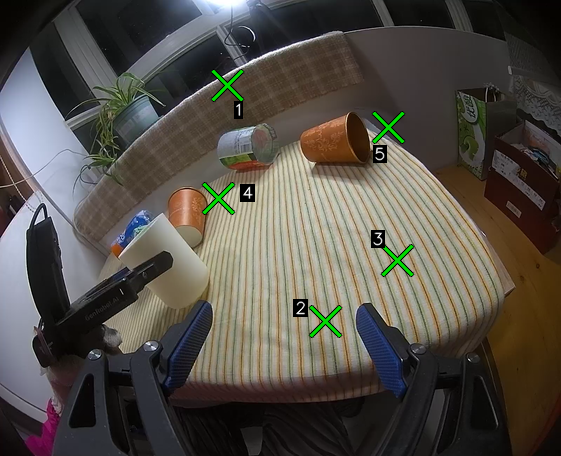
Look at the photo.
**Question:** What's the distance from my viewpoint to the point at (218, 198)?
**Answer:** 39.5 cm

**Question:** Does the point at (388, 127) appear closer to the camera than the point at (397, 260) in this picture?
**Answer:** nope

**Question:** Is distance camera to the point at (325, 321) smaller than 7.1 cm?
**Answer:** nope

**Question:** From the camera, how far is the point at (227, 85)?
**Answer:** 33.2 cm

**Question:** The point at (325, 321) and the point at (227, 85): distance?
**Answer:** 43.4 cm

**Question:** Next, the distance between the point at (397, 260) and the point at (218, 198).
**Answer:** 33.2 cm

